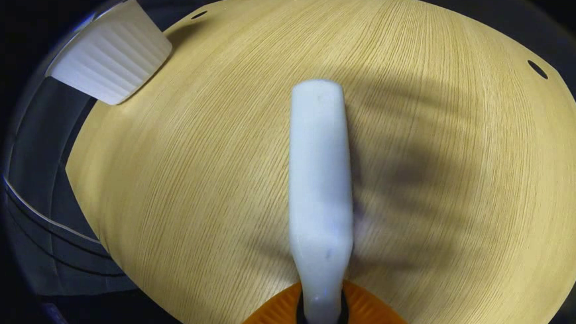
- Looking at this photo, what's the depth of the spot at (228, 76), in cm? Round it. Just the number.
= 22
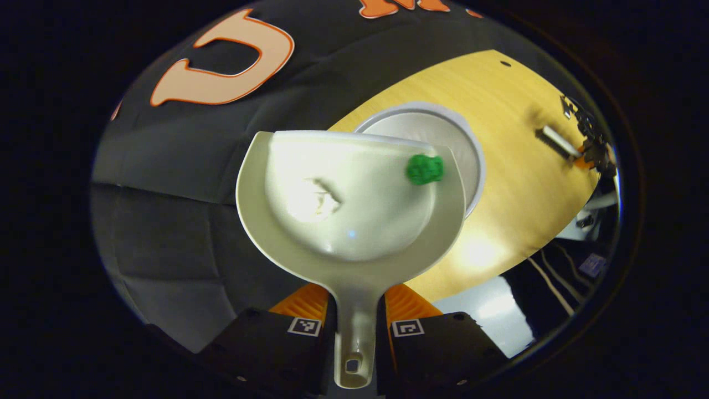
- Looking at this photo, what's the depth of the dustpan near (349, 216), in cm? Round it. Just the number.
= 16
